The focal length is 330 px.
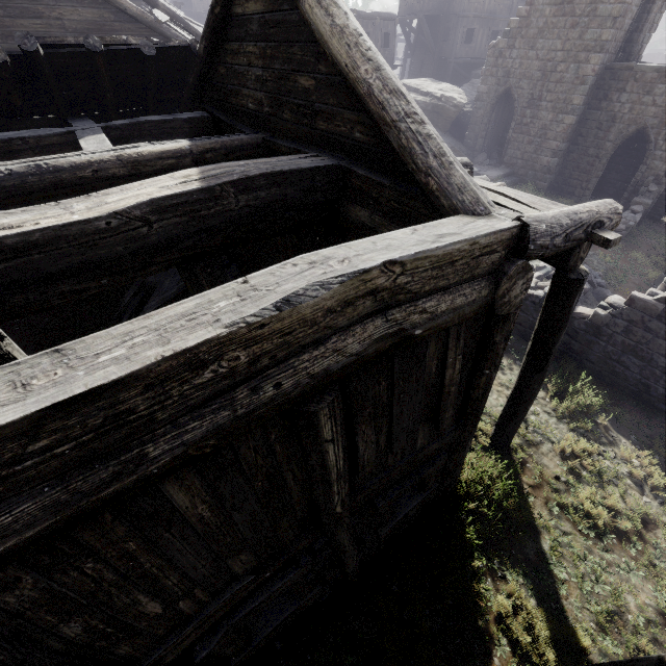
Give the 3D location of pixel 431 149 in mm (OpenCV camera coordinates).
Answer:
(912, -1704, 3090)

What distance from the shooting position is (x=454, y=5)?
2705cm

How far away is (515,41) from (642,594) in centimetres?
2411

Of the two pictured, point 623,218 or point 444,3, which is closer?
point 623,218

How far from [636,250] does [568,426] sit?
42.6ft

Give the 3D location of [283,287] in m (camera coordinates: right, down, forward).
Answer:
(-0.29, -0.27, 1.96)

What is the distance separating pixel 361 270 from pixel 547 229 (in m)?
2.09

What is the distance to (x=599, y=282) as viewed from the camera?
1319 centimetres

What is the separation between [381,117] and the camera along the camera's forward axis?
3.31 meters

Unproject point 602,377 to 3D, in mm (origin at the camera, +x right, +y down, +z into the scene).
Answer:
(8185, 1346, 10133)

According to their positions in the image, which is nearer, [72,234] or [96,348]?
[96,348]

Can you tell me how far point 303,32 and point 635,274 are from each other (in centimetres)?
1708

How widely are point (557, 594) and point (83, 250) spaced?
8620 mm

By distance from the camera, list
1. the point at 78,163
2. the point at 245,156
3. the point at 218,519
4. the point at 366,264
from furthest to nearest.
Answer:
the point at 245,156 > the point at 78,163 > the point at 218,519 > the point at 366,264

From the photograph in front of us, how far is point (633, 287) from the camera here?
14.0 metres

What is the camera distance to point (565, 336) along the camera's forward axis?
10398 millimetres

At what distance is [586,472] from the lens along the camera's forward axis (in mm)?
7688

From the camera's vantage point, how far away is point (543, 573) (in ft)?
19.6

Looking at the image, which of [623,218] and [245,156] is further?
[623,218]

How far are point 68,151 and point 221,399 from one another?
256 inches

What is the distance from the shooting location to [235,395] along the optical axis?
195cm

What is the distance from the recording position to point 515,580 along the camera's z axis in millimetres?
5699

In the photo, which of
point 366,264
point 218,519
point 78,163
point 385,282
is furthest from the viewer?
point 78,163
